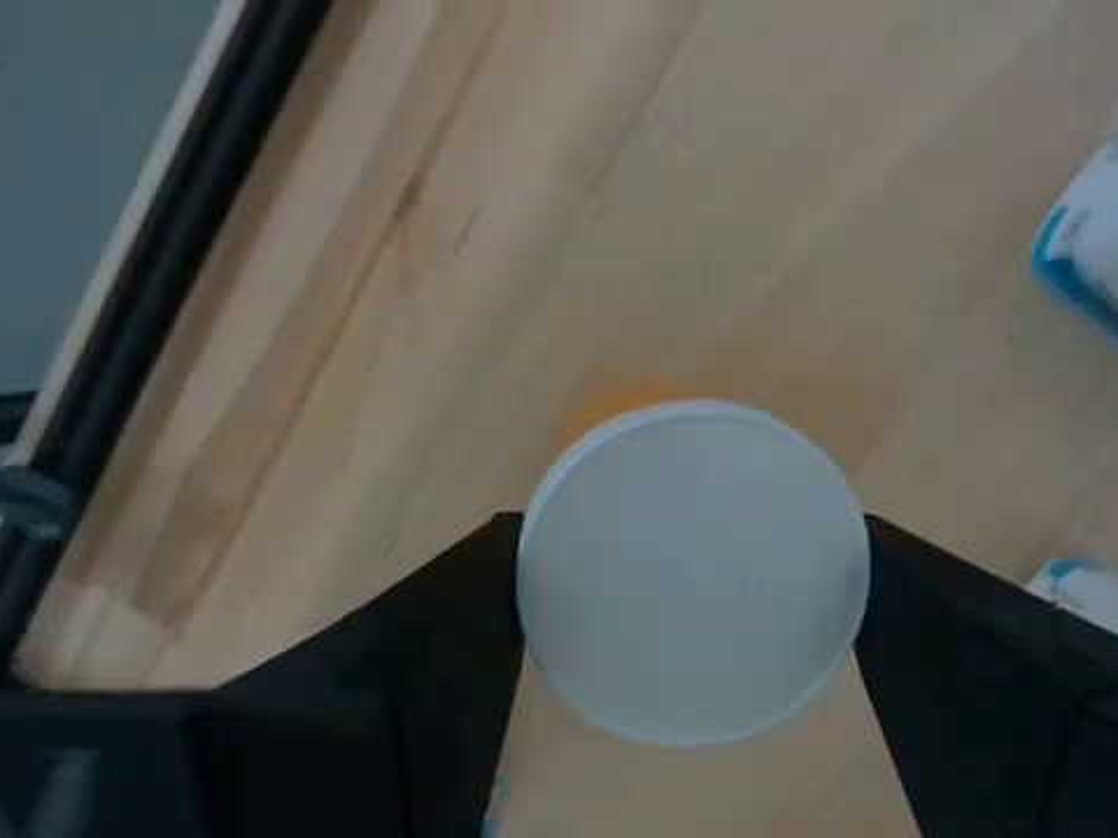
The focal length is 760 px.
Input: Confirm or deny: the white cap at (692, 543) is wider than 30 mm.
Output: yes
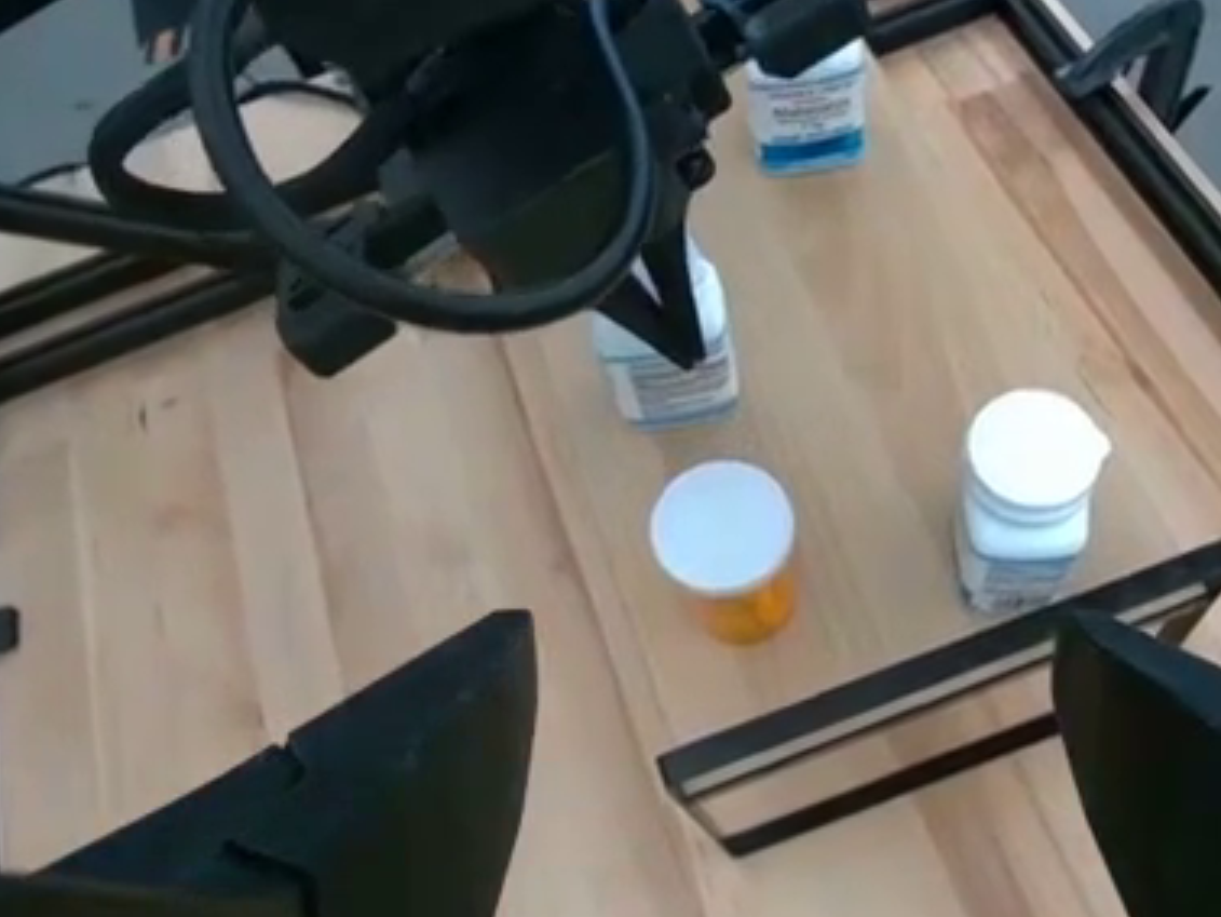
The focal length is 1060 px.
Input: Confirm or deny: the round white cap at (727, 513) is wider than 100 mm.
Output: no
